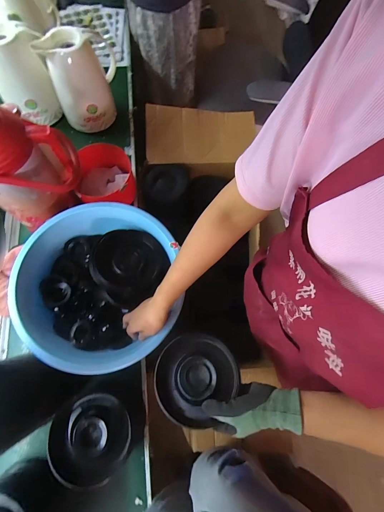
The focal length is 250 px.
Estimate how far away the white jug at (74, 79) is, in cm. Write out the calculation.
Edges: (58, 26), (107, 128)
Real size ≈ 34.3 cm
Size in the image = √((107 - 58)² + (128 - 26)²) = 113 px
Distance = focal length · real size / size in the image = 250 · 34.3 / 113 = 75.9 cm
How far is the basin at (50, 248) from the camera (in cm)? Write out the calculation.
Edges: (7, 297), (183, 297)
Real size ≈ 41.4 cm
Size in the image = 183 - 7 = 176 px
Distance = focal length · real size / size in the image = 250 · 41.4 / 176 = 58.8 cm
